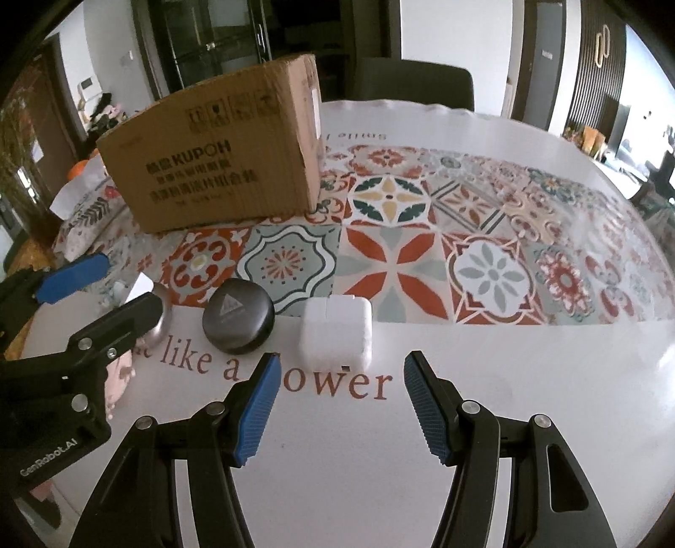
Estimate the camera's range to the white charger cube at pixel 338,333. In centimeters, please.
Roughly 14.9 cm from the viewpoint.
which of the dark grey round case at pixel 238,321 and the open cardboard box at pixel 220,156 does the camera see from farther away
My answer is the open cardboard box.
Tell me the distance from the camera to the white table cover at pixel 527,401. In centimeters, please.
The depth is 13.6 cm.
